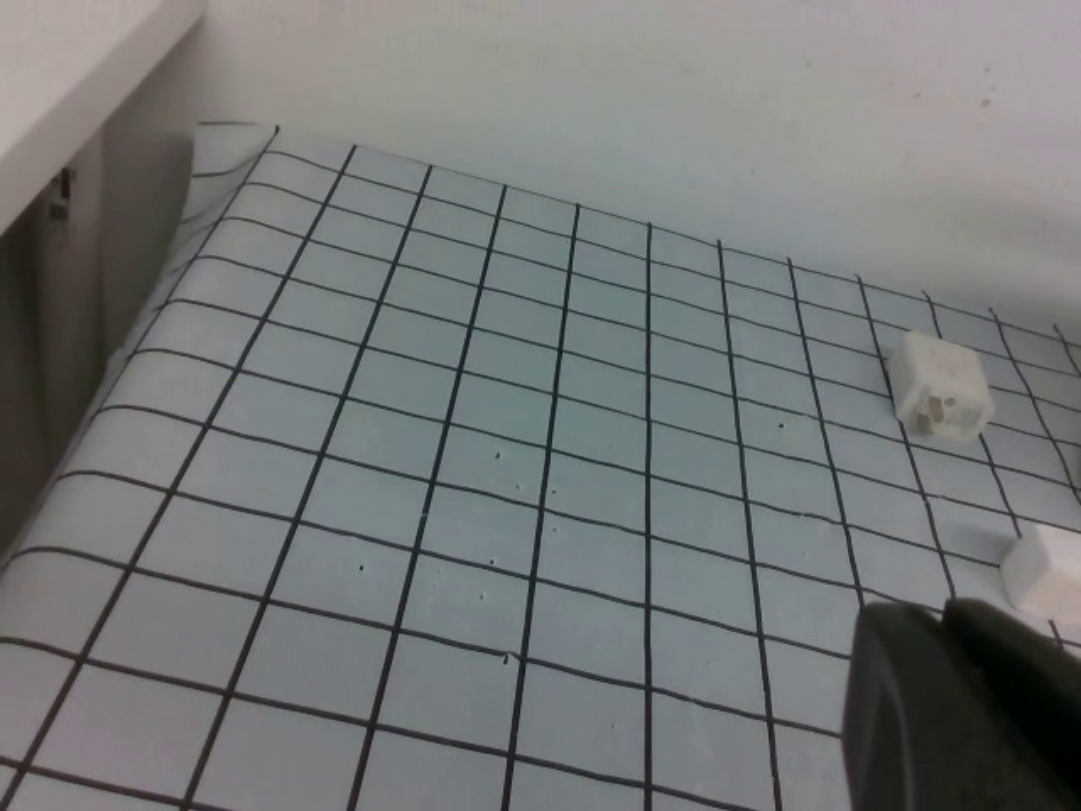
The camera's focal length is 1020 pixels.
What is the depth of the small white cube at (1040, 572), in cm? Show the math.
Real span ~ 4.4 cm
Edges: (1040, 526), (1040, 617)
Span in pixels = 617 - 526 = 91 px
Depth = focal length * real span / span in pixels = 1020 * 4.4 / 91 = 49.3 cm
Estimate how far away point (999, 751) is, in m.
0.078
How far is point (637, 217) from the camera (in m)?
0.715
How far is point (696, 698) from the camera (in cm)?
40.3
